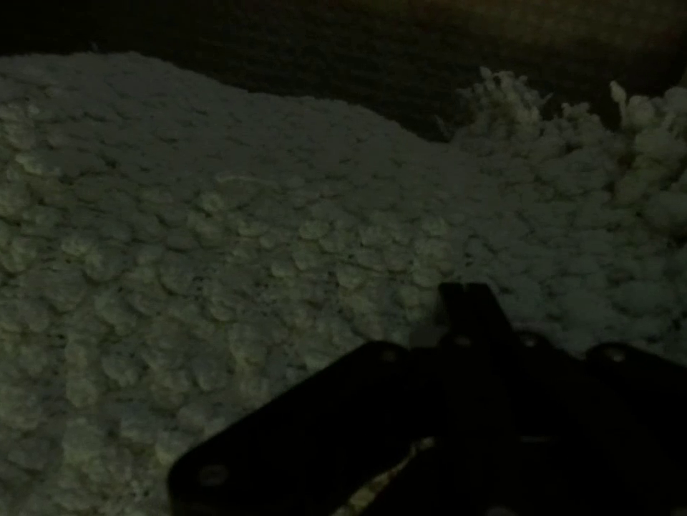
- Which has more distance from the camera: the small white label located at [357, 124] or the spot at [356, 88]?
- Not found
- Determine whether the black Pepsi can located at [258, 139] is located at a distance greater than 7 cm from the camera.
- Can't see any black Pepsi can
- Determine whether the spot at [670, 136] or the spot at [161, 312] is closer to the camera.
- The spot at [161, 312]
